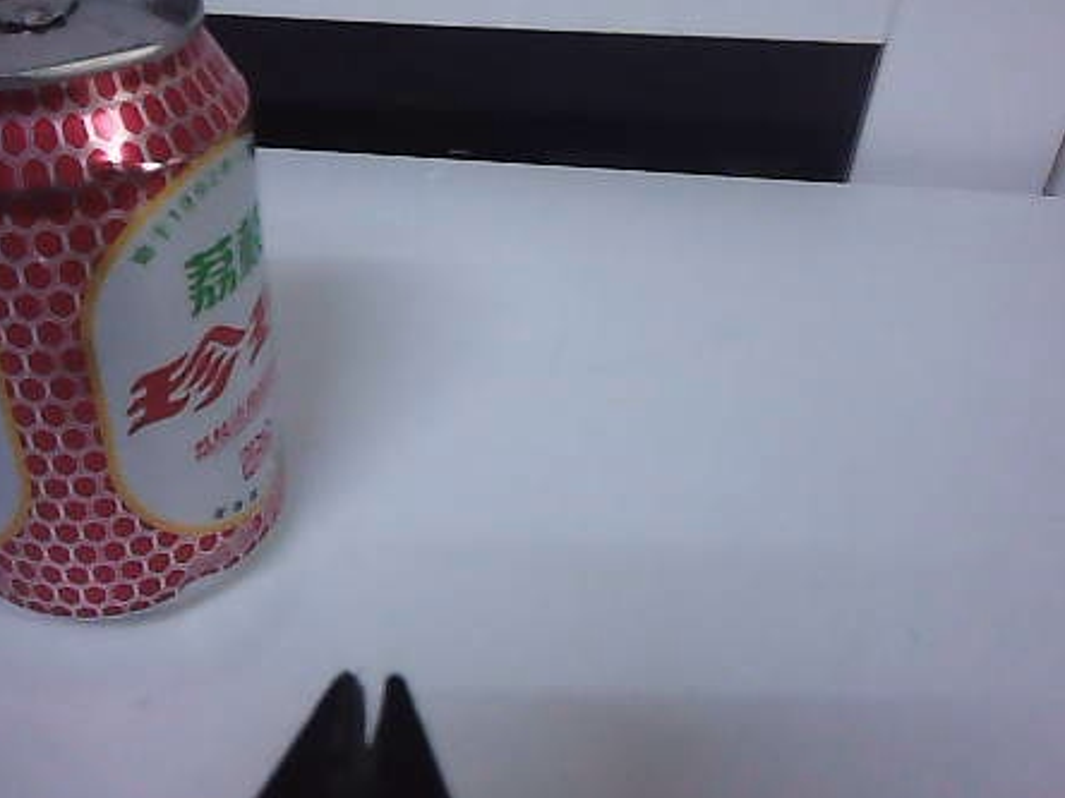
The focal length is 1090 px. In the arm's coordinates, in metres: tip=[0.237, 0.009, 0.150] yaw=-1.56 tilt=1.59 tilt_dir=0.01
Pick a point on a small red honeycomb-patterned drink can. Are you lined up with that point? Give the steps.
Small red honeycomb-patterned drink can: pixel (58, 295)
Where the gripper would land if lowered straight down: below the picture
Gap right in the picture ≈ -0.055 m
Gap up in the picture ≈ 0.079 m
Picture right, in the arm's axes = (cos(yaw), sin(yaw)) = (cos(-1.56), sin(-1.56)) = (0.011, -1.000)
Picture up, in the arm's axes = (-sin(yaw), cos(yaw)) = (1.000, 0.011)
Move = gap right × picture right + gap up × picture up = -0.055 × (0.011, -1.000) + 0.079 × (1.000, 0.011) = (0.078, 0.056) m
New position = tip + move = (0.237, 0.009) + (0.078, 0.056) = (0.315, 0.065) m
Length of the move = √(0.078² + 0.056²) = 0.096 m
Lined up (within 0.02 m)? 0.096 ≥ 0.02, so no
